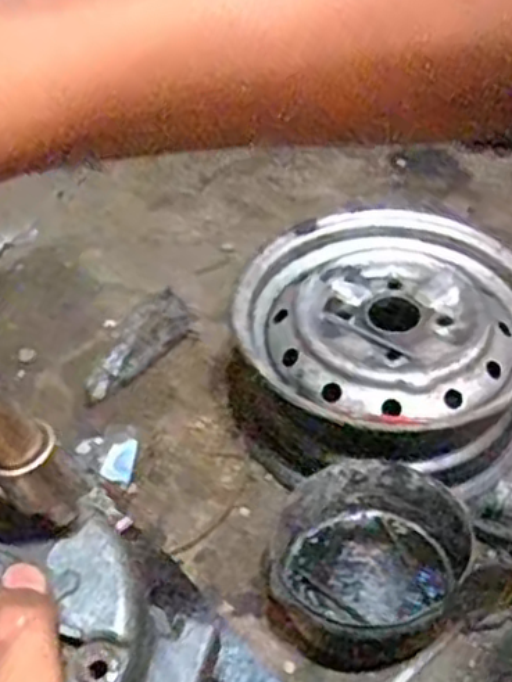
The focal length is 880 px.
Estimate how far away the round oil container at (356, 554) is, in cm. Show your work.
Edges: (369, 459), (369, 671)
Physical size ≈ 21.3 cm
Size in the image = 671 - 459 = 212 px
Depth = focal length · physical size / size in the image = 880 · 21.3 / 212 = 88.4 cm
